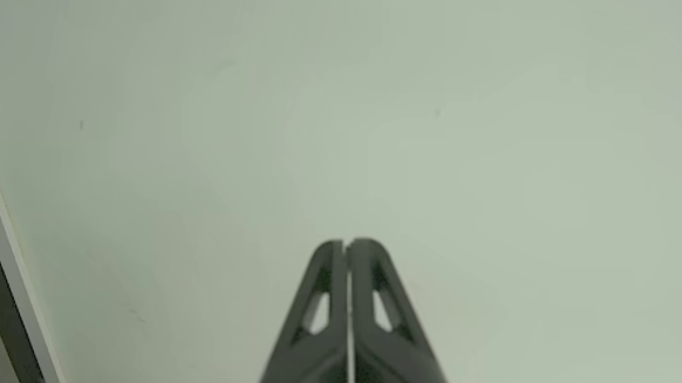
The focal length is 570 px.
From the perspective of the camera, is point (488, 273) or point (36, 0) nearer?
point (36, 0)

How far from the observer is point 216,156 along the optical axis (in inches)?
26.83

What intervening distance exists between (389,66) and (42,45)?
380 millimetres

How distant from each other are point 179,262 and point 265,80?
28.0 centimetres

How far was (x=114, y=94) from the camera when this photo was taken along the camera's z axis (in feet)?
2.13

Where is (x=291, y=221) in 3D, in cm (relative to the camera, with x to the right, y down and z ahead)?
(-6.2, 3.8, 72.2)

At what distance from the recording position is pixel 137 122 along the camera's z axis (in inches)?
26.10

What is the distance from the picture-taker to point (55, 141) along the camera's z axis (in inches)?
26.65

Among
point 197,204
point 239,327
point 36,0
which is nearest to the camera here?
point 36,0

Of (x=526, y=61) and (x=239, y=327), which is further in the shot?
(x=239, y=327)

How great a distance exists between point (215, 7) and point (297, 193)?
234 mm

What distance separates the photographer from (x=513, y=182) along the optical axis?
2.268 feet

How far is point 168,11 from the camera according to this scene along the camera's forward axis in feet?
1.98

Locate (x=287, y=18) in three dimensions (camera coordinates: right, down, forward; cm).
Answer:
(-5.5, -18.3, 60.7)

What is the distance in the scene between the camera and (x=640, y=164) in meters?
0.68

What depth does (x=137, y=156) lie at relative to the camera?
683 millimetres

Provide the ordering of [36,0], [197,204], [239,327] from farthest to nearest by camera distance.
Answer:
[239,327] > [197,204] > [36,0]

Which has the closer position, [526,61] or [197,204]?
[526,61]

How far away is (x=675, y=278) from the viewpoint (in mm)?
749

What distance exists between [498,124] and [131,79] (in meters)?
0.42

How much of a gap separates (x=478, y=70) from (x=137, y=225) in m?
0.46

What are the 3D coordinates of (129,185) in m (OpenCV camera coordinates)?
(-0.259, -0.008, 0.702)

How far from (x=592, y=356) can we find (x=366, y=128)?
480 millimetres
